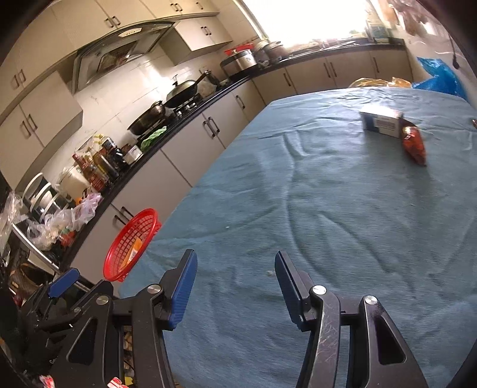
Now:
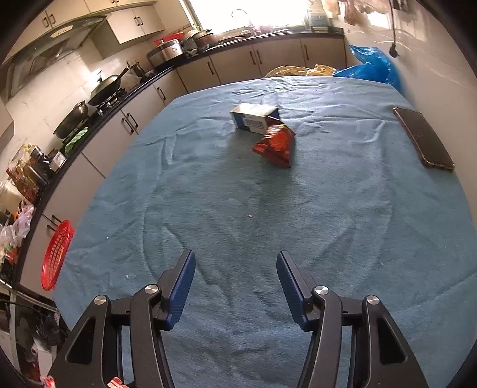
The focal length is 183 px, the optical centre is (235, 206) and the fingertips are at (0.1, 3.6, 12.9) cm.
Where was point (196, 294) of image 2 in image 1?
[376, 285]
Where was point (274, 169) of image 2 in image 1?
[415, 166]
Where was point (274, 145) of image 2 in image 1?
[417, 143]
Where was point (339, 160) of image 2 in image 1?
[456, 164]
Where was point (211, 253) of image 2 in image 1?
[386, 240]
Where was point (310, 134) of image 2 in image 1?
[428, 140]
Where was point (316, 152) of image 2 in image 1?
[439, 155]
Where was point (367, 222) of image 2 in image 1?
out of view
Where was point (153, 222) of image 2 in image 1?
[305, 210]
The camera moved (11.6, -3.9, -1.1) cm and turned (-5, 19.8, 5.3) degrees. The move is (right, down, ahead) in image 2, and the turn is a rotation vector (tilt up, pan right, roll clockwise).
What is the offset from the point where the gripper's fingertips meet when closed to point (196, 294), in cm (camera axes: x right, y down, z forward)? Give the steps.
Same point in image 1: (376, 285)
Lens distortion: too large to triangulate
Estimated depth ≈ 15.7 cm
Right of the camera ≈ -3.6 cm
Down from the camera ≈ 8.4 cm
From the fingertips = (right, down, depth) − fingertips = (-3.6, 8.4, 15.7) − (0.1, 3.6, 12.9) = (-3.7, 4.8, 2.8) cm
Is that point where the fingertips would close? no
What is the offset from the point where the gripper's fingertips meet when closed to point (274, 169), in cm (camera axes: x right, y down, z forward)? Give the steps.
Same point in image 1: (415, 166)
Lens distortion: too large to triangulate
Estimated depth ≈ 21.8 cm
Right of the camera ≈ 4.8 cm
Down from the camera ≈ -4.5 cm
From the fingertips = (right, down, depth) − fingertips = (4.8, -4.5, 21.8) − (0.1, 3.6, 12.9) = (4.7, -8.1, 8.9) cm
Is that point where the fingertips would close? no
